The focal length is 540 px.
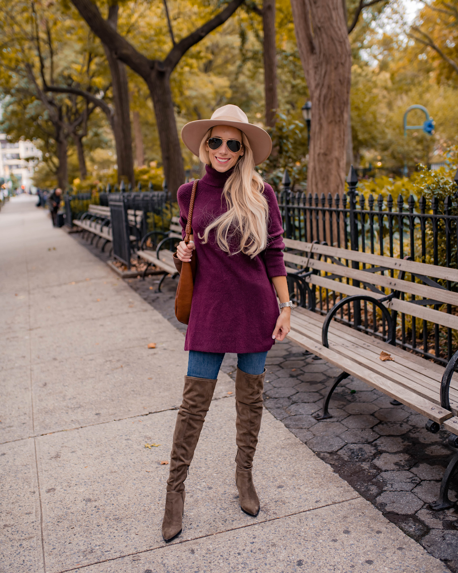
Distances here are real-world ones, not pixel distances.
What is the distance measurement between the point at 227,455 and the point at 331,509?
79 centimetres

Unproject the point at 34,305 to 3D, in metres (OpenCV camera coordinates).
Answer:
(-2.76, 0.27, 7.64)

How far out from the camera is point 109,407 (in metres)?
4.07

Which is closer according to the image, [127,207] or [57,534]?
[57,534]

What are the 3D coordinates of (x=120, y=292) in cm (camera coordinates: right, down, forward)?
(-163, 9, 810)

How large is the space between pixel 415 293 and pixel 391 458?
1.15 m

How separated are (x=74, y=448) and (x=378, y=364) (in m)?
2.04

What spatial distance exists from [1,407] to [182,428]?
2.27m

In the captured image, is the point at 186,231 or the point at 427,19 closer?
the point at 186,231

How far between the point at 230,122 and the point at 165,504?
1943 mm

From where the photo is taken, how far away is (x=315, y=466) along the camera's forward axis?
10.3 ft

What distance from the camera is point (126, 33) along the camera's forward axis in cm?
1914

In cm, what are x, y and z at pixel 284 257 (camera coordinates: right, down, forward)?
(59, -31, 568)

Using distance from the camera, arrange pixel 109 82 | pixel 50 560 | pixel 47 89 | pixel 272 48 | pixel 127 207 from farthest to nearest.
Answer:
1. pixel 109 82
2. pixel 47 89
3. pixel 272 48
4. pixel 127 207
5. pixel 50 560

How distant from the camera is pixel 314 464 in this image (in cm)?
315

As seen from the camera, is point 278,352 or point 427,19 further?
point 427,19

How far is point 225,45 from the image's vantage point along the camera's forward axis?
33.4 meters

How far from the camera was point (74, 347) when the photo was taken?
18.3 feet

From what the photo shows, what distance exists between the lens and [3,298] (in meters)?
8.30

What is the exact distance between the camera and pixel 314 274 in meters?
5.34

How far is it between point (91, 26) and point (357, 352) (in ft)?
35.0

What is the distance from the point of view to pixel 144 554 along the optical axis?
245cm

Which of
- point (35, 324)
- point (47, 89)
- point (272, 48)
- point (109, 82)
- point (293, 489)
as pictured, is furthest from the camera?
point (109, 82)
